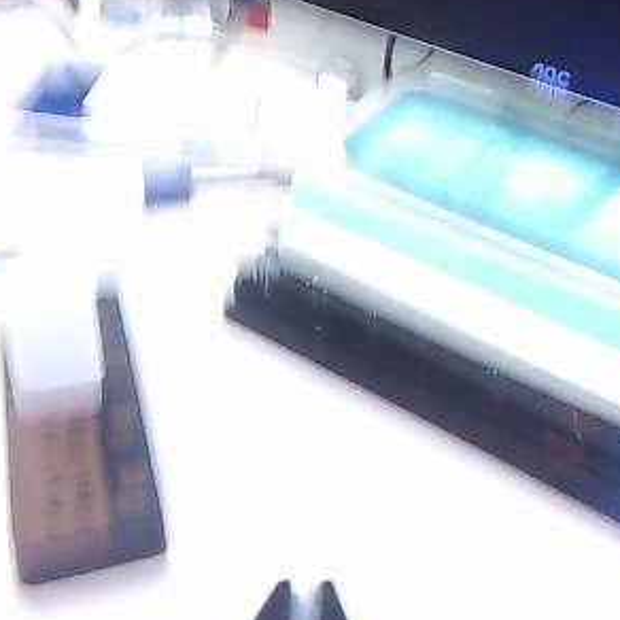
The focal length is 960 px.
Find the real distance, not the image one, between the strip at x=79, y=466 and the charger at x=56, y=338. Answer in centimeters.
Approx. 6.7 cm.

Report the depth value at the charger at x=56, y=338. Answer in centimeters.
Approx. 49.2 cm.

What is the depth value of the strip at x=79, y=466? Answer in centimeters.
Approx. 49.6 cm.

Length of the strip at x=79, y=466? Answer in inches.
Approx. 5.0 in.

